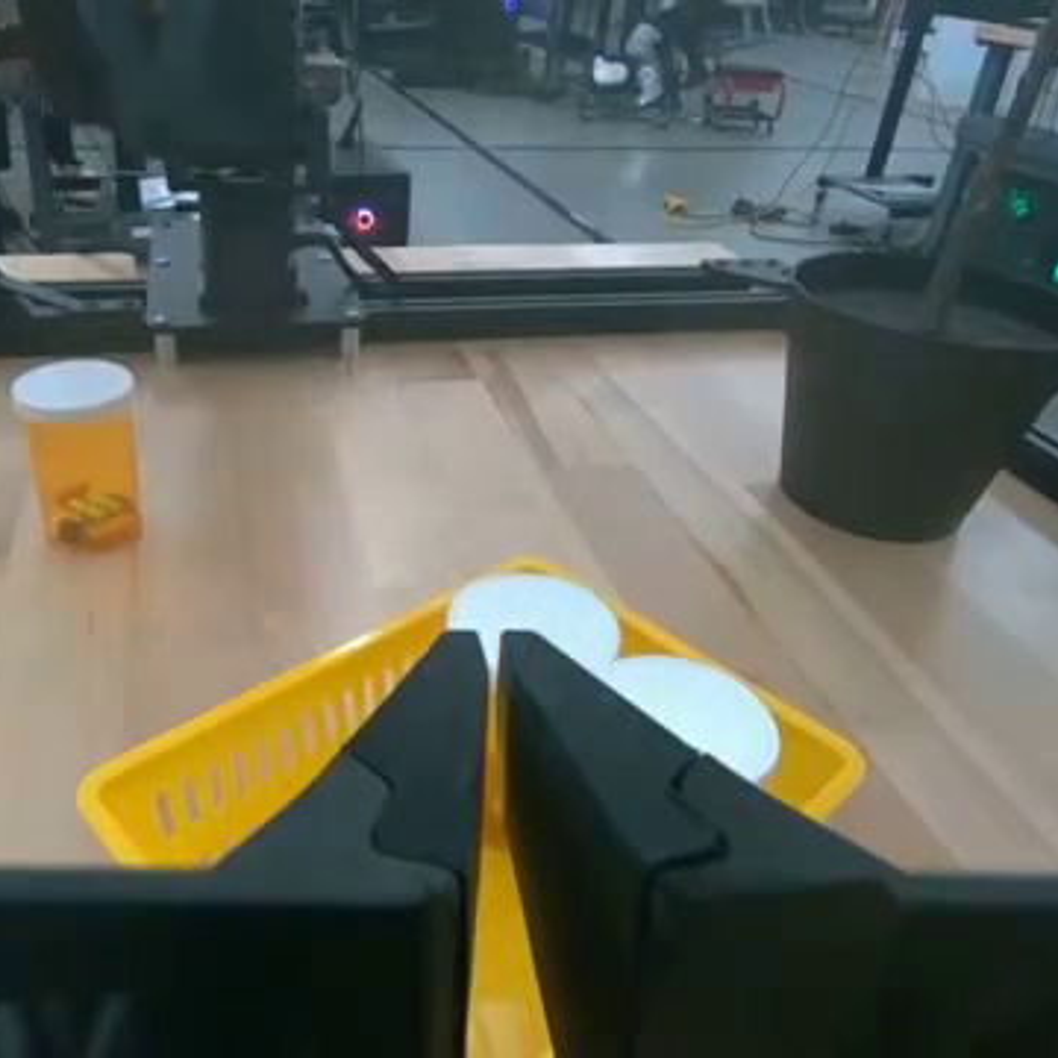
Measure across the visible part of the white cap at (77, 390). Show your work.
Real size: about 4.4 cm
Edge pixels: (12, 398), (132, 384)
Apparent size = sqrt((132 - 12)^2 + (398 - 384)^2) = 121 px
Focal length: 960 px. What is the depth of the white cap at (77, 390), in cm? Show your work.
Distance from the camera = focal length * real size / apparent size = 960 * 4.4 / 121 = 34.9 cm
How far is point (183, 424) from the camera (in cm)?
49.2
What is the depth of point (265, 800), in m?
0.247
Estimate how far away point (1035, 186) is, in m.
2.931
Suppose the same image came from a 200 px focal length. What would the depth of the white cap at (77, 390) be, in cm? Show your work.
Distance from the camera = focal length * real size / apparent size = 200 * 4.4 / 121 = 7.3 cm
